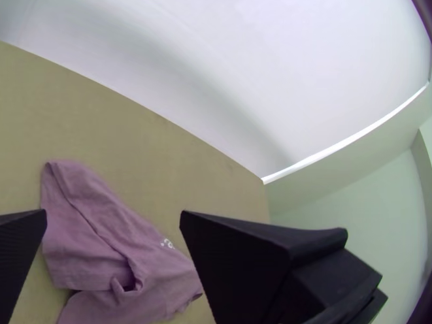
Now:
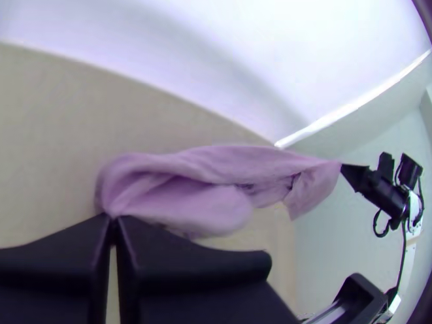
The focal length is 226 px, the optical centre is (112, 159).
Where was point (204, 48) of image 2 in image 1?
[198, 79]
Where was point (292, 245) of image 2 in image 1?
hidden
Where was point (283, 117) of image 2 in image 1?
[271, 154]
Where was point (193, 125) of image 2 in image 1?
[178, 149]
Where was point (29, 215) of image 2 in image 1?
[15, 200]
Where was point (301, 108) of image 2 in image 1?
[289, 146]
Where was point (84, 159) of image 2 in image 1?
[73, 161]
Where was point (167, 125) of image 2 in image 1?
[153, 145]
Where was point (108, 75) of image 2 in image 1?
[106, 93]
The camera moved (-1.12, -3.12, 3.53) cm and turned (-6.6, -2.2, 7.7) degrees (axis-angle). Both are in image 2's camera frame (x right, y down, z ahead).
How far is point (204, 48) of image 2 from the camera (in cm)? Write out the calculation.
Same point in image 1: (198, 79)
Lens distortion: too large to triangulate
Depth by eye ≈ 46.6 cm
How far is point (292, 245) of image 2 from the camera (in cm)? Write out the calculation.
Same point in image 1: hidden, so can't triangulate
Depth by eye ≈ 56.6 cm
